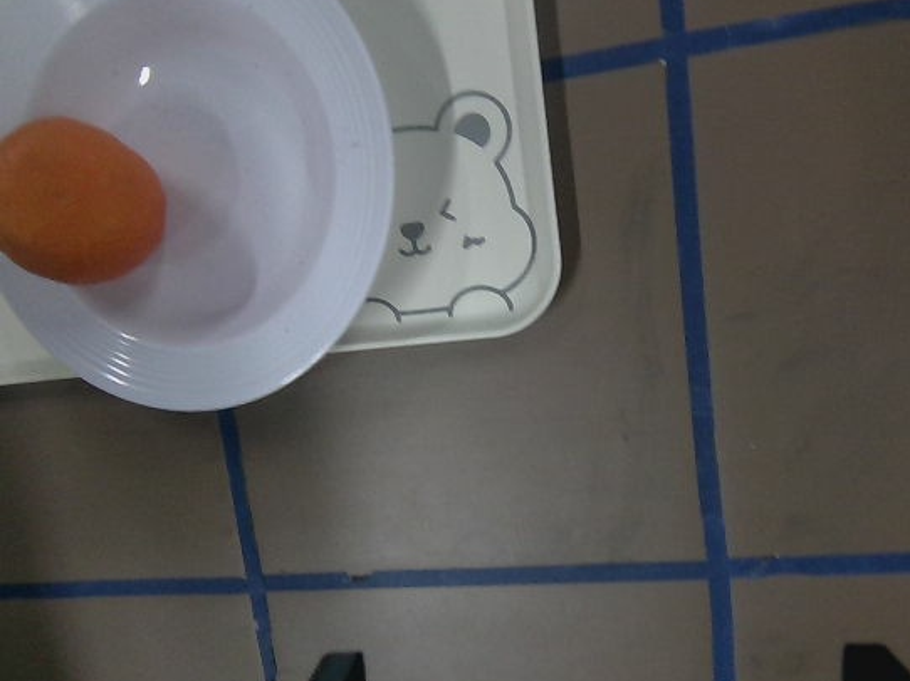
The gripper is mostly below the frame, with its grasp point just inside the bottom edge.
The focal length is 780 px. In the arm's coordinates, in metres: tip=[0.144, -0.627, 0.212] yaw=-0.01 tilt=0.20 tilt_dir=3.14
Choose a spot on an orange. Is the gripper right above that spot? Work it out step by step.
Orange: pixel (84, 208)
Going straight down, the gripper lands at: (658, 456)
Offset right in the picture ≈ -0.228 m
Offset up in the picture ≈ 0.116 m
Picture right, in the arm's axes = (cos(yaw), sin(yaw)) = (cos(-0.01), sin(-0.01)) = (1.000, -0.010)
Picture up, in the arm's axes = (-sin(yaw), cos(yaw)) = (0.010, 1.000)
Move = offset right × picture right + offset up × picture up = -0.228 × (1.000, -0.010) + 0.116 × (0.010, 1.000) = (-0.227, 0.118) m
Goal = tip + move = (0.144, -0.627) + (-0.227, 0.118) = (-0.083, -0.509) m
Length of the move = √((-0.227)² + 0.118²) = 0.256 m
Lined up (within 0.02 m)? 0.256 ≥ 0.02, so no
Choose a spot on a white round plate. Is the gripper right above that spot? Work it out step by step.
White round plate: pixel (240, 86)
Going straight down, the gripper lands at: (658, 456)
Offset right in the picture ≈ -0.194 m
Offset up in the picture ≈ 0.178 m
Picture right, in the arm's axes = (cos(yaw), sin(yaw)) = (cos(-0.01), sin(-0.01)) = (1.000, -0.010)
Picture up, in the arm's axes = (-sin(yaw), cos(yaw)) = (0.010, 1.000)
Move = offset right × picture right + offset up × picture up = -0.194 × (1.000, -0.010) + 0.178 × (0.010, 1.000) = (-0.192, 0.180) m
Goal = tip + move = (0.144, -0.627) + (-0.192, 0.180) = (-0.048, -0.447) m
Length of the move = √((-0.192)² + 0.180²) = 0.263 m
Lined up (within 0.02 m)? 0.263 ≥ 0.02, so no
